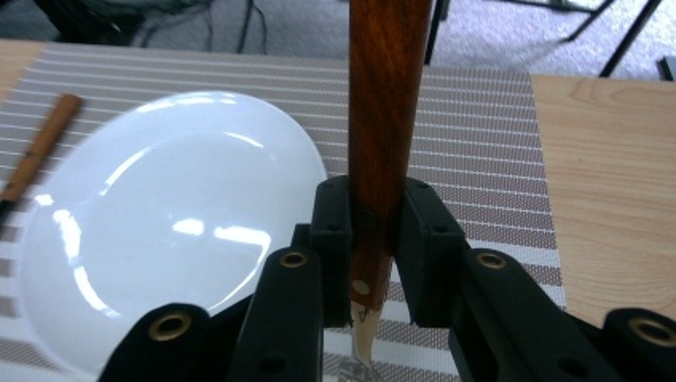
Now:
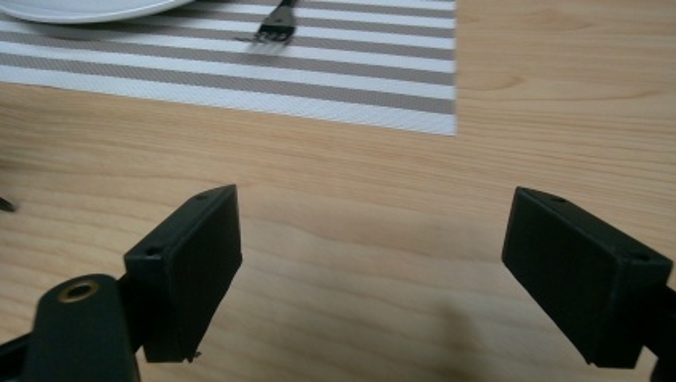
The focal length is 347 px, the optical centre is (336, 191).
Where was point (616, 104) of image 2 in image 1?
out of view
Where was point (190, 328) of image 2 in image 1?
on the gripper
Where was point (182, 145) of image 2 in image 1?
out of view
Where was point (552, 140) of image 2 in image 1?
out of view
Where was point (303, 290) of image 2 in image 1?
out of view
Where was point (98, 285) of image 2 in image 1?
on the gripper
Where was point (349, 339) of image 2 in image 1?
out of view
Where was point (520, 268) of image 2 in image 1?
on the gripper
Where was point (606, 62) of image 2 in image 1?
out of view
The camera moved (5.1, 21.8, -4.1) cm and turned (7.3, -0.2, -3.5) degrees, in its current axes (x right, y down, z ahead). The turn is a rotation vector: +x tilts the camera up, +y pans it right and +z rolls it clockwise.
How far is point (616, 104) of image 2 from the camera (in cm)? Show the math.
Same point in image 1: out of view, so can't triangulate
Estimated depth ≈ 17.6 cm
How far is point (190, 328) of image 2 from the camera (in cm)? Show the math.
Same point in image 1: it moves with the camera, so can't triangulate
Estimated depth ≈ 7.1 cm
